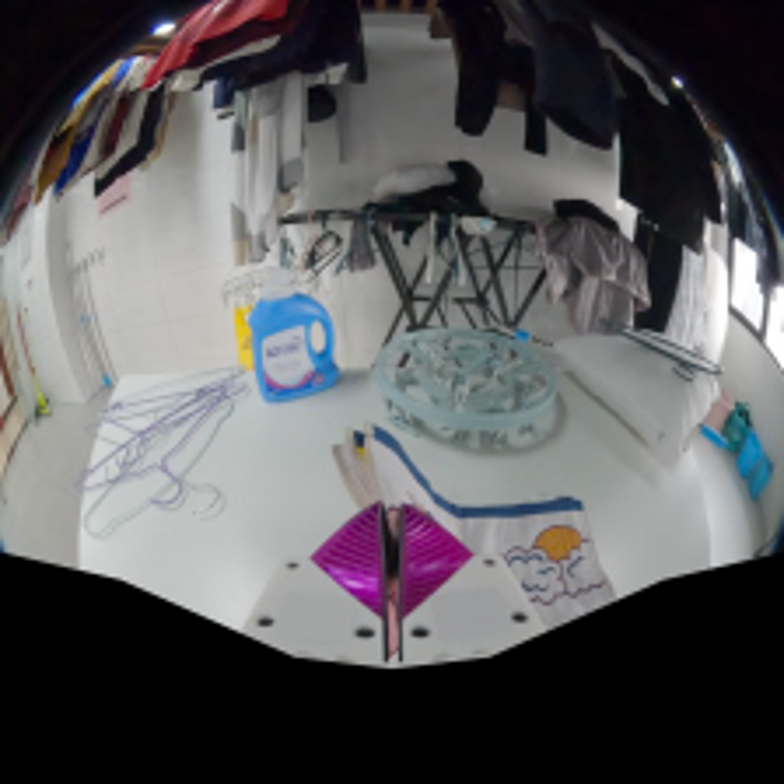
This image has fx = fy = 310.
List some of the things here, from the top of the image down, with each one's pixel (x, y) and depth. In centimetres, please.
black garment: [565, 208]; 106.5 cm
gray garment: [600, 274]; 87.4 cm
black drying rack: [491, 302]; 157.0 cm
blue detergent bottle: [288, 369]; 51.2 cm
white printed cloth: [547, 544]; 28.8 cm

